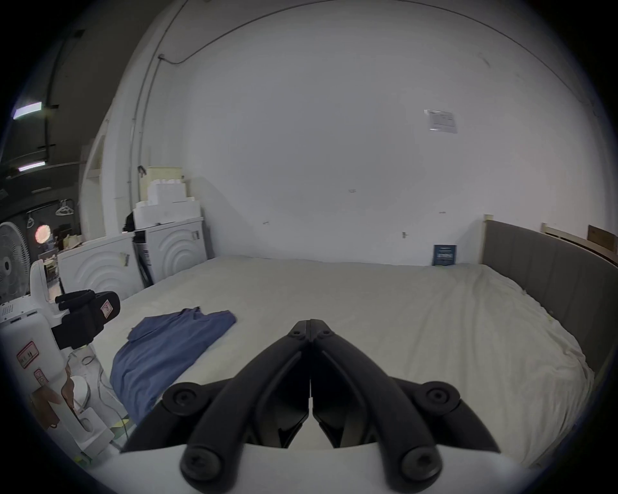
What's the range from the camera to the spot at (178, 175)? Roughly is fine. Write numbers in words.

One hundred thirty centimetres

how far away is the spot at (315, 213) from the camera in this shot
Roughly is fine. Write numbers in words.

One hundred twenty-three centimetres

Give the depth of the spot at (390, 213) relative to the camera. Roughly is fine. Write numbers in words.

One hundred eight centimetres

